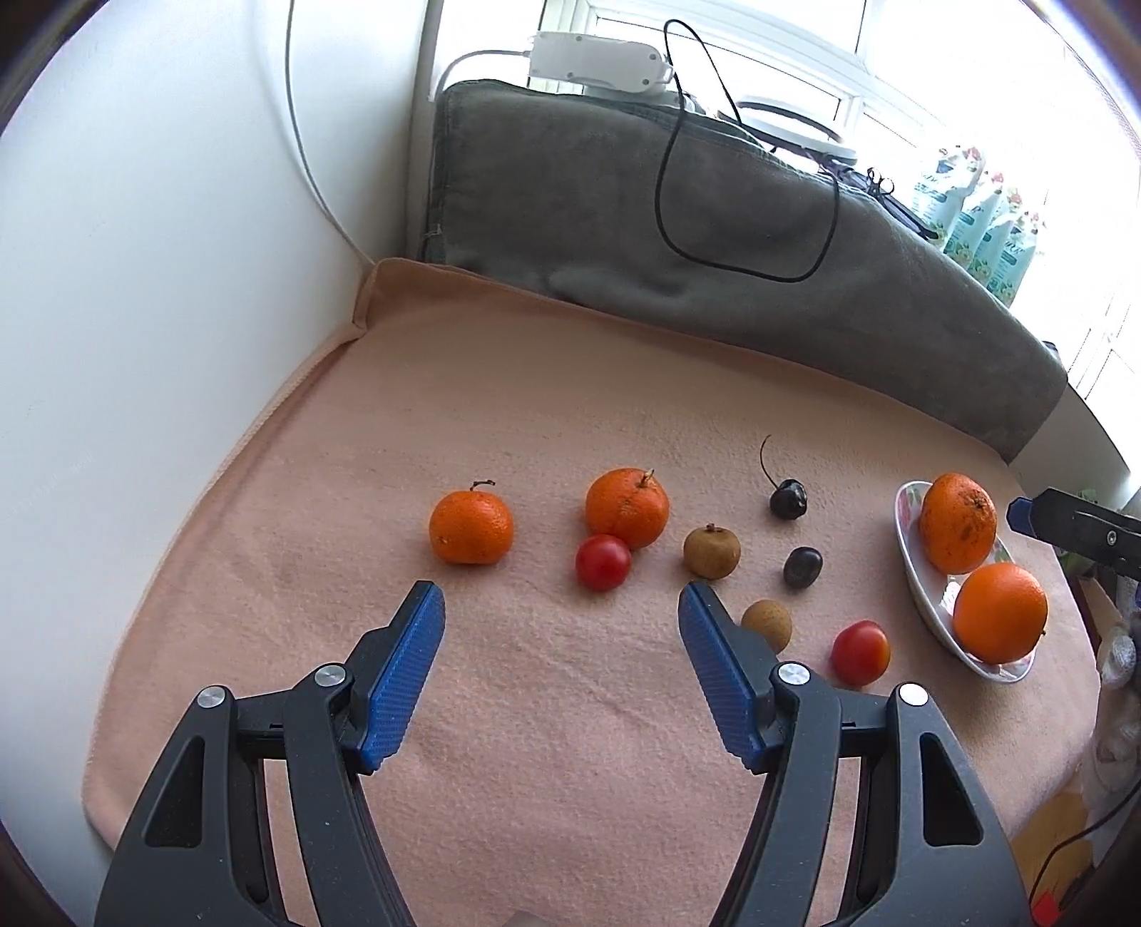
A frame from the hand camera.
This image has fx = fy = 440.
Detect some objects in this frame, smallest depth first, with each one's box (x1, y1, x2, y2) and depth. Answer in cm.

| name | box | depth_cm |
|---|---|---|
| red cherry tomato | [830, 620, 891, 688] | 16.2 |
| red cherry tomato | [575, 535, 631, 592] | 18.9 |
| dark cherry | [759, 435, 807, 521] | 24.0 |

